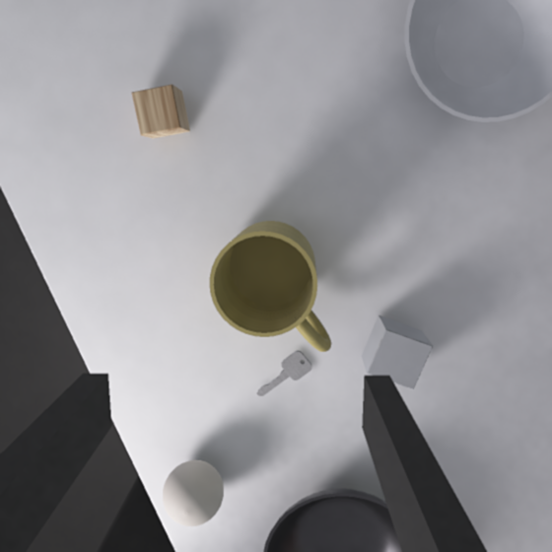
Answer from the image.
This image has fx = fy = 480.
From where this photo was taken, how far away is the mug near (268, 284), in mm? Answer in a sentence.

The mug near (268, 284) lies at roughly 404 millimetres from the camera.

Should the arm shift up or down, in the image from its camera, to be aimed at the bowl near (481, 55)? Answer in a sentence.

For pointing at the bowl near (481, 55), the required shift in the wrist image is up.

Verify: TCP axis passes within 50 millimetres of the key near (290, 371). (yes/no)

No

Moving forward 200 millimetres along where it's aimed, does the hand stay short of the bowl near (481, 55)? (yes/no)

Yes

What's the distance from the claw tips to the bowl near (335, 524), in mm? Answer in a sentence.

Distance from the claw tips to the bowl near (335, 524) is estimated at 396 millimetres.

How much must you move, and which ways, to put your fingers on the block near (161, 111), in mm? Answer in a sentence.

The displacement from the fingertips to the block near (161, 111) in the end-effector frame is 78 millimetres left, 98 millimetres up and 267 millimetres forward.

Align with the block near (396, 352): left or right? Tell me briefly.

The block near (396, 352) lies to the gripper's right.

